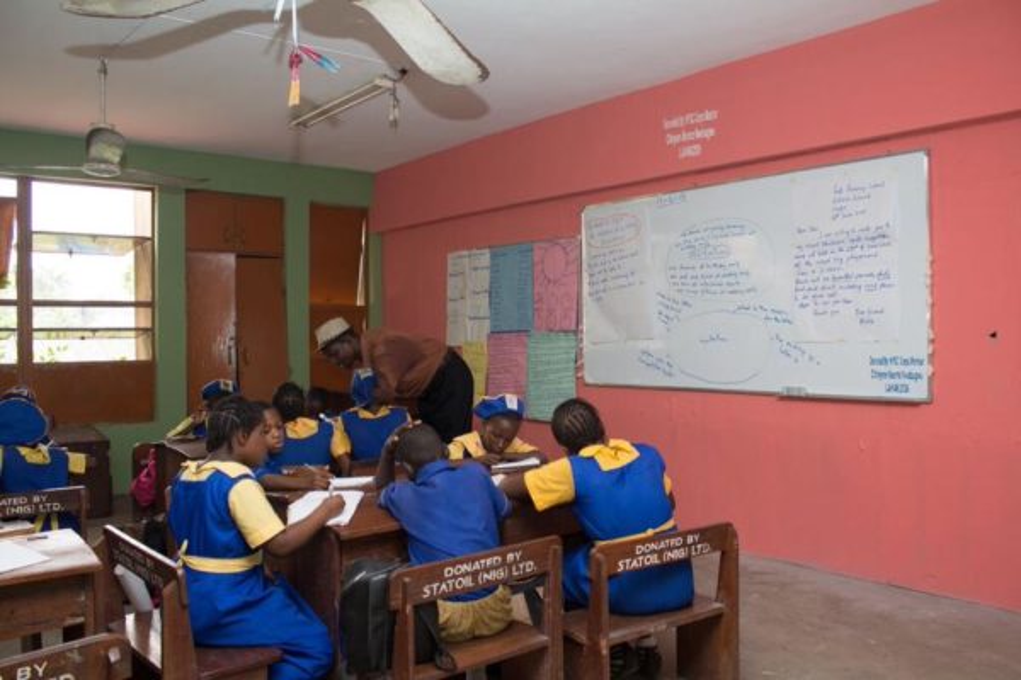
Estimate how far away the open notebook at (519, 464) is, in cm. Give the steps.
Edges: (491, 470), (542, 460)
Real size ≈ 20.0 cm
Size in pixels = √((542 − 491)² + (470 − 460)²) = 52 px
Focal length ≈ 830 px
Depth = focal length × real size / size in pixels = 830 × 20.0 / 52 = 319.2 cm
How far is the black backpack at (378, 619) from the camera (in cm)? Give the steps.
Edges: (373, 558), (373, 679)
Real size ≈ 30.2 cm
Size in pixels = 679 − 558 = 121 px
Depth = focal length × real size / size in pixels = 830 × 30.2 / 121 = 207.2 cm
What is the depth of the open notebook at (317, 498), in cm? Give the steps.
Edges: (287, 508), (357, 508)
Real size ≈ 21.6 cm
Size in pixels = 357 − 287 = 70 px
Depth = focal length × real size / size in pixels = 830 × 21.6 / 70 = 256.1 cm
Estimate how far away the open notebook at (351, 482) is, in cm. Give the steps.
Edges: (329, 484), (375, 481)
Real size ≈ 16.4 cm
Size in pixels = √((375 − 329)² + (484 − 481)²) = 46 px
Depth = focal length × real size / size in pixels = 830 × 16.4 / 46 = 295.9 cm
